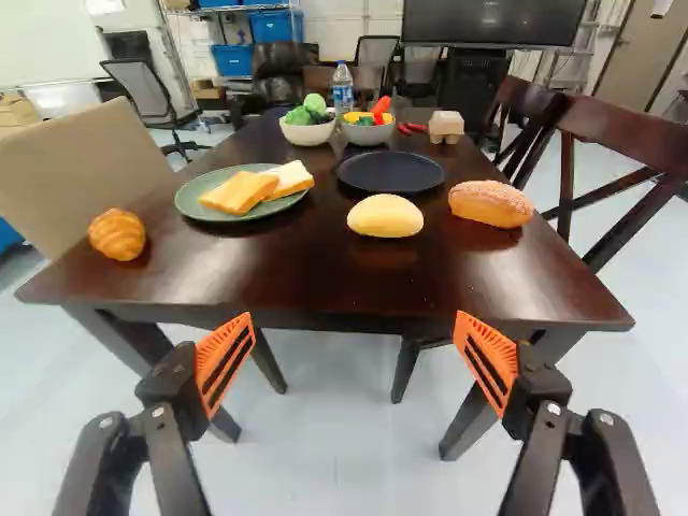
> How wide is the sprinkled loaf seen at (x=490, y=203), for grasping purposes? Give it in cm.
7.1 cm
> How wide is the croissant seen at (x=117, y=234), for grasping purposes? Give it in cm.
8.8 cm
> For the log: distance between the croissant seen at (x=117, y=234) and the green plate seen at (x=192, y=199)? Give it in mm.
168 mm
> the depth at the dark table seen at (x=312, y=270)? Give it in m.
0.353 m
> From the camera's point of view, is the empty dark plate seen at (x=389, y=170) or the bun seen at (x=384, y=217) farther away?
The empty dark plate
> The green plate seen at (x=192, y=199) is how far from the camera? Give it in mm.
502 mm
